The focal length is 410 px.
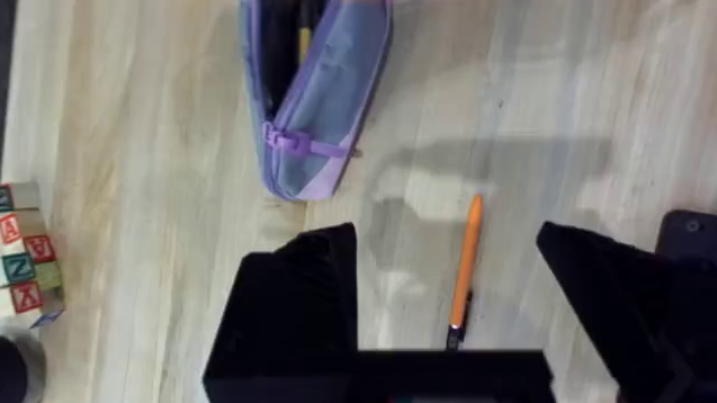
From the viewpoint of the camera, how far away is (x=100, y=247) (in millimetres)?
463

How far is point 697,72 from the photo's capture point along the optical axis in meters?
0.302

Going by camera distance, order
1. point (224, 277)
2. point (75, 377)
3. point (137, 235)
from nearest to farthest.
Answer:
point (224, 277) < point (137, 235) < point (75, 377)

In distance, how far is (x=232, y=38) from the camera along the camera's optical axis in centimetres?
40.6

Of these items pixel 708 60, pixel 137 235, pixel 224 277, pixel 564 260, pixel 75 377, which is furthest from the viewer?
pixel 75 377

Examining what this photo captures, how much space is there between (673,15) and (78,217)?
0.601 m

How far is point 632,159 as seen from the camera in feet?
1.036

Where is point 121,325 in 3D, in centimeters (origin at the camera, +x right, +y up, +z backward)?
(-26.9, -14.1, -46.0)

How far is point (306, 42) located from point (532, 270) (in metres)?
0.267

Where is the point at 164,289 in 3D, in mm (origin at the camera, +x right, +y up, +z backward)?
(-210, -96, -441)

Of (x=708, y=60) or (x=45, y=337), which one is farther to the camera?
(x=45, y=337)

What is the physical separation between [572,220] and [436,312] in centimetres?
13.6

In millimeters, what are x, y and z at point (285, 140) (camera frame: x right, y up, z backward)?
(-52, 43, -290)

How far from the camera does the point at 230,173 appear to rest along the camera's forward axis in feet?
1.355

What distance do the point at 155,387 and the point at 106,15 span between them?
41.4cm

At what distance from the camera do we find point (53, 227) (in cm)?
48.2

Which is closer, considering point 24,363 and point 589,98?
point 589,98

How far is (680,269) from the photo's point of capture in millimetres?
164

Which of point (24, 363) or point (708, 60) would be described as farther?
point (24, 363)

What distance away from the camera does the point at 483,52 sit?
342 millimetres

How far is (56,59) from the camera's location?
47.0cm

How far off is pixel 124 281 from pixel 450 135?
0.386m

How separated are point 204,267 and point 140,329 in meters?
0.113
